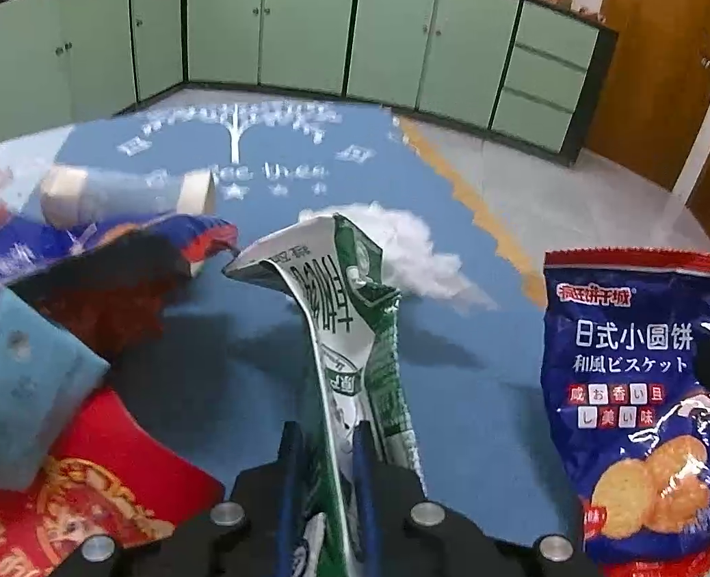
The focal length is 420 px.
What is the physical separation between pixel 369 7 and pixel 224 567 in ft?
6.869

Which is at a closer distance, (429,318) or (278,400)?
(278,400)

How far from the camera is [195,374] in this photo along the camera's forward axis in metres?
0.159

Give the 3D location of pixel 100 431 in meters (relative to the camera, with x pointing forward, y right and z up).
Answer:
(0.085, -0.062, -0.034)

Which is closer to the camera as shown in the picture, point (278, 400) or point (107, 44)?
point (278, 400)

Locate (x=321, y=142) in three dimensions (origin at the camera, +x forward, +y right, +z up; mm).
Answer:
(342, -27, 124)

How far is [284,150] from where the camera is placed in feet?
1.057

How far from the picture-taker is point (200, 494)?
0.086 metres

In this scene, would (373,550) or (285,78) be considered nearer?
(373,550)

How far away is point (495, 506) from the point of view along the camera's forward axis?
13.4 cm

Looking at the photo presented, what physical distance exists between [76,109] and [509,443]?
6.203 feet

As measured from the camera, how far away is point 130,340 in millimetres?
137

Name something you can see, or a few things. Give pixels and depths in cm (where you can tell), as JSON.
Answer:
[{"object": "white tissue", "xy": [421, 262], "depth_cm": 17.4}, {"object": "blue tablecloth", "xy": [475, 433], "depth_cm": 15.8}, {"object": "paper cup", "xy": [126, 193], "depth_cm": 15.5}, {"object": "red packet", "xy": [51, 521], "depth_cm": 7.6}, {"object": "blue wrapper", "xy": [65, 255]}, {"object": "light blue box", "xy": [3, 392], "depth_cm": 6.3}]

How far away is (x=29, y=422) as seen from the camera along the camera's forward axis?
70 mm

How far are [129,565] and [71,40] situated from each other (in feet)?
6.134

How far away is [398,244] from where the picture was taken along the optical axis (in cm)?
17.8

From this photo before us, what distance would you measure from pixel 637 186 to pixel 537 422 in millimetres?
2485

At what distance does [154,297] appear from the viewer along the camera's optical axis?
13.9 cm
